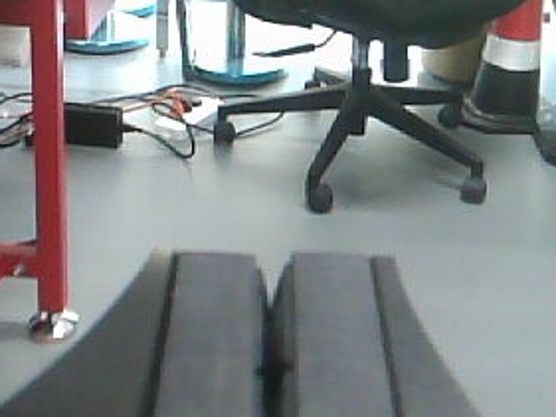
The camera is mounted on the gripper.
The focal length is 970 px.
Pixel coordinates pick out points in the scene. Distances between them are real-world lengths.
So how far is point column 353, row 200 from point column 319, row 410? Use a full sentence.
The estimated distance from point column 319, row 410 to point column 353, row 200 is 2.00 m.
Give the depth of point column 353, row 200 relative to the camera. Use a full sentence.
Point column 353, row 200 is at a depth of 2.08 m.
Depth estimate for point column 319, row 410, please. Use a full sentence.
From the viewpoint of this photo, point column 319, row 410 is 0.09 m away.
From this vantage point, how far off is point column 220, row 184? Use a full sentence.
Point column 220, row 184 lies at roughly 2.12 m from the camera.
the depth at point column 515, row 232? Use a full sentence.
The camera sees point column 515, row 232 at a depth of 2.00 m.
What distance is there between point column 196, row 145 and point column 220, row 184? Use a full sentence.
Point column 196, row 145 and point column 220, row 184 are 0.21 m apart.
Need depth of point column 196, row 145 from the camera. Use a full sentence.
Relative to the camera, point column 196, row 145 sits at a depth of 2.29 m.
